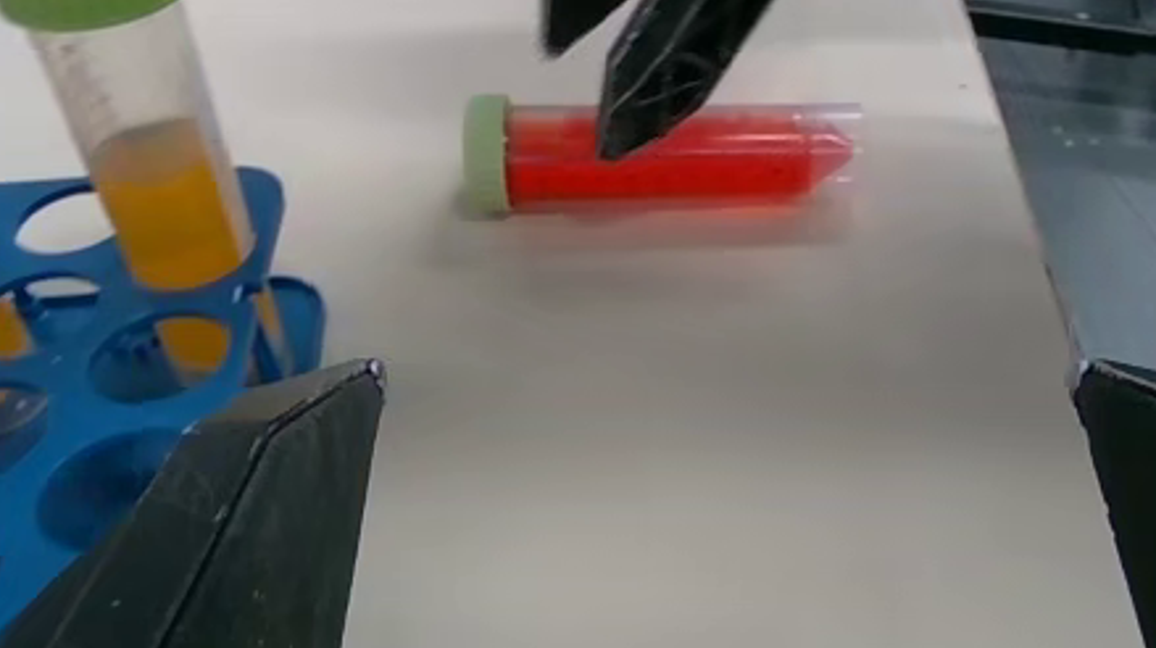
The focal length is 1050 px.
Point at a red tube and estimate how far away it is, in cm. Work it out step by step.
Position in the image: (662, 154)
Edges: (464, 156), (849, 156)
Size in pixels = 849 − 464 = 385 px
Real size ≈ 11.2 cm
Distance from the camera = focal length × real size / size in pixels = 1050 × 11.2 / 385 = 30.5 cm
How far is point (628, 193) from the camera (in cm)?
30.7
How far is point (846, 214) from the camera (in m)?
0.314
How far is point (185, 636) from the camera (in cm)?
6.1
